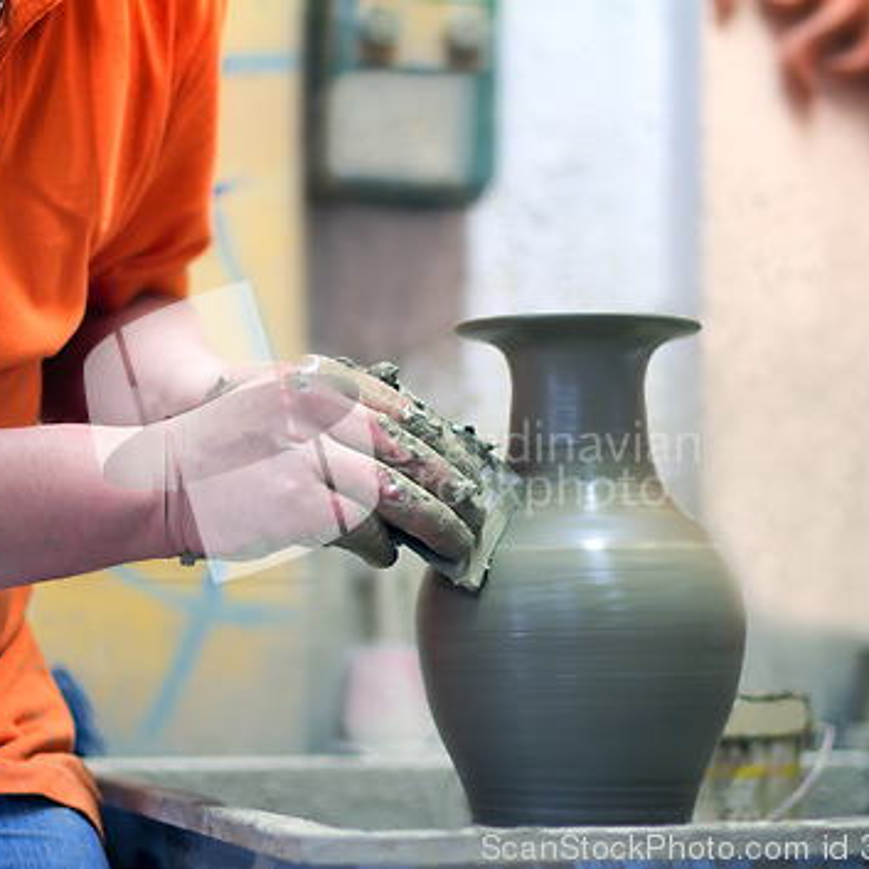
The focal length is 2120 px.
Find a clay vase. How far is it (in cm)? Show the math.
Position in the image: (582, 601)
Edges: (582, 823), (587, 316)
Apparent size = √((587 − 582)² + (823 − 316)²) = 507 px
Real size ≈ 26.0 cm
Depth = focal length × real size ÷ apparent size = 2120 × 26.0 ÷ 507 = 108.7 cm
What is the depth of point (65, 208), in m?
1.09
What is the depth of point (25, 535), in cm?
98.4
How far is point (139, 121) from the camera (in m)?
1.16
